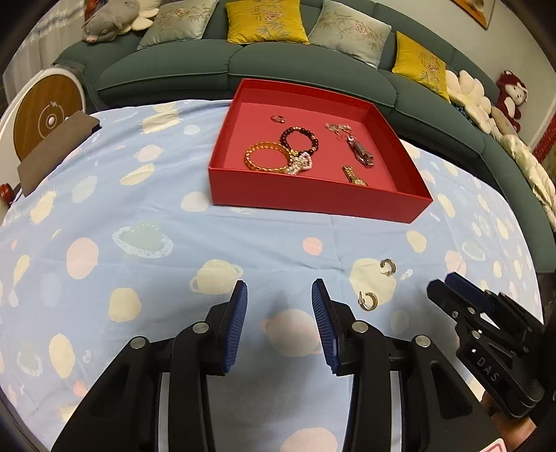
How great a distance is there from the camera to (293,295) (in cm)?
17.4

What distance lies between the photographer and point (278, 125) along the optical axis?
0.299 m

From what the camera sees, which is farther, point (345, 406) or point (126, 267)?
point (126, 267)

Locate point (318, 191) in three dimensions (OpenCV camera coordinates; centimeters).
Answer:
(3.5, -3.9, 19.1)

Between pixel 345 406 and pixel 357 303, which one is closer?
pixel 345 406

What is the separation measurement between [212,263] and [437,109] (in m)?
1.152

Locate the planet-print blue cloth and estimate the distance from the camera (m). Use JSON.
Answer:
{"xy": [146, 223], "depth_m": 0.186}

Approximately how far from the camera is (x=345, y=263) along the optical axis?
19.6 cm

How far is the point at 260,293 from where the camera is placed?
0.560 ft

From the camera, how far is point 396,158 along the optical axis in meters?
0.265

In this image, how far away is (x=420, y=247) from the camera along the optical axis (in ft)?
0.726

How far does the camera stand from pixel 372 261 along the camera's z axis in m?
0.201

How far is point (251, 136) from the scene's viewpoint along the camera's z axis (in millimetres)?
274

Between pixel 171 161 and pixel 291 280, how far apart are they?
0.642 feet

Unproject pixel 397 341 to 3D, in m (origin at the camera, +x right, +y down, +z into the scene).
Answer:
(0.050, 0.045, 0.072)

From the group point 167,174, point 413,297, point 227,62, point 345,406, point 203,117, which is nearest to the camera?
point 345,406

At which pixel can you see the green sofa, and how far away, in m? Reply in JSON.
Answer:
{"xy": [313, 66], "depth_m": 0.643}

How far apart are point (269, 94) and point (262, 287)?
31.5 cm

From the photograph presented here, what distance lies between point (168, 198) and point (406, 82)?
3.844 feet
